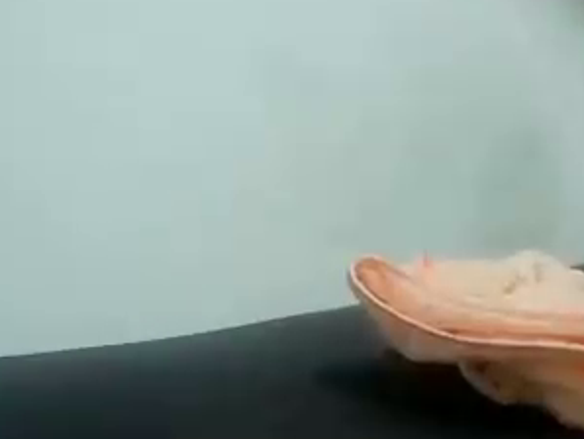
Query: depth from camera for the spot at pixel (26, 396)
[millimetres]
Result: 304 mm.
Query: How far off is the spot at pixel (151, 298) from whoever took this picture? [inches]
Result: 22.8 in.
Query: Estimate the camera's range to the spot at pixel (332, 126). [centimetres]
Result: 73.8 cm.
